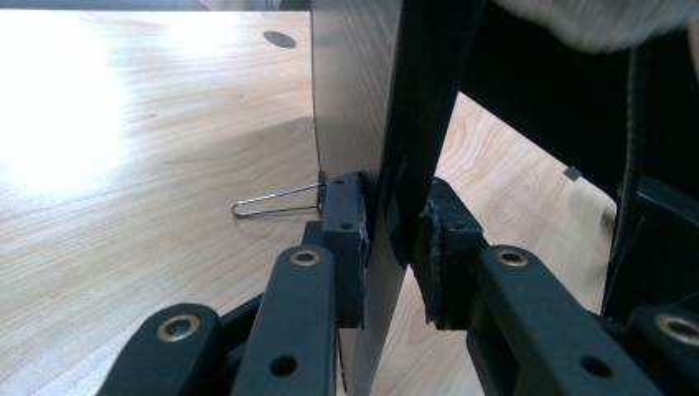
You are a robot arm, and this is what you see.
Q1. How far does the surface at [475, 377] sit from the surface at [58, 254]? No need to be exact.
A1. Approximately 27 centimeters

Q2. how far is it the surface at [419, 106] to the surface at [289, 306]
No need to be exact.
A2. Approximately 5 centimeters

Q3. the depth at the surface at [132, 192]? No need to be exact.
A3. Approximately 25 centimeters

